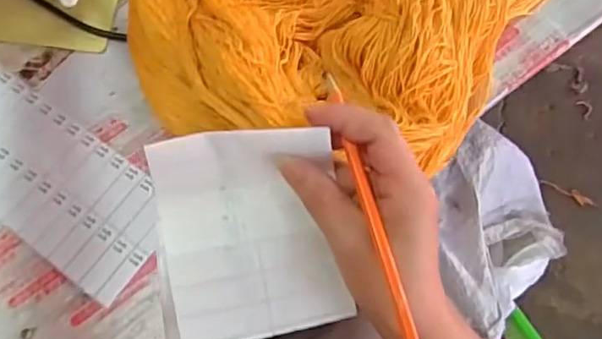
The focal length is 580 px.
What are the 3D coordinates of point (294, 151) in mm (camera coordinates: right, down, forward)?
(-4, -10, 319)

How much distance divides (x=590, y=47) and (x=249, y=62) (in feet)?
3.538

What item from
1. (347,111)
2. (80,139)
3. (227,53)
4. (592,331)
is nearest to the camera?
(347,111)

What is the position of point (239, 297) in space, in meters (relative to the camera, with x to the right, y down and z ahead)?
(-0.035, 0.073, 0.331)

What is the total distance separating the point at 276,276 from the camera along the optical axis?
332 mm

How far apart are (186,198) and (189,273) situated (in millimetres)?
42

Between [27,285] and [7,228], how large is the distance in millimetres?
51

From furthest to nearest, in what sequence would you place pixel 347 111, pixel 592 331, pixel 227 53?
pixel 592 331
pixel 227 53
pixel 347 111

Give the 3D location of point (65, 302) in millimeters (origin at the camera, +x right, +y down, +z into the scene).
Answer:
(-184, 104, 446)

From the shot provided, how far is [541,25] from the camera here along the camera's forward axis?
556 millimetres

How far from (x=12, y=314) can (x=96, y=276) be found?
0.069 metres

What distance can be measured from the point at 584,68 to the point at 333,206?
3.729 feet

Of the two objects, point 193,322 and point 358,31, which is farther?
point 358,31

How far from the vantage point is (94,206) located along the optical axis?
47.2 centimetres

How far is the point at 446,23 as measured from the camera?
472mm

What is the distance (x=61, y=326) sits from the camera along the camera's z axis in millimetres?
440

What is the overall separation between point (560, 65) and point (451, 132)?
2.979 ft

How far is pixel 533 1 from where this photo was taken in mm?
554

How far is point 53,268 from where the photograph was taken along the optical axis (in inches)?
17.86

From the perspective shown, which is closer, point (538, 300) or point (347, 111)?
point (347, 111)

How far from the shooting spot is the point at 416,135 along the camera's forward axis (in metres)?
0.441

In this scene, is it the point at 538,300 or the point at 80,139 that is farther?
the point at 538,300

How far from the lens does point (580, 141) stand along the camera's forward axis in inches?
47.58
